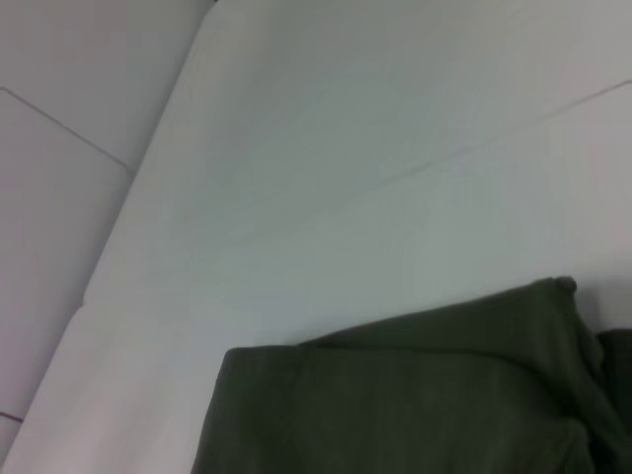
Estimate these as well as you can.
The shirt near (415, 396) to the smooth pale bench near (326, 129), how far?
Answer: 31.0 cm
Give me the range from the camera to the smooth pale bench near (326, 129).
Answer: 52.4 cm
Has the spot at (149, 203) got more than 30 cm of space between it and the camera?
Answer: yes
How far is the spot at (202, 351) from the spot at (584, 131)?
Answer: 32.7 cm
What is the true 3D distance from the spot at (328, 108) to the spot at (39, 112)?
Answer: 48.6 cm
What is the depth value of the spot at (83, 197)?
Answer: 84.8 cm
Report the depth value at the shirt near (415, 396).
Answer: 26.5 cm
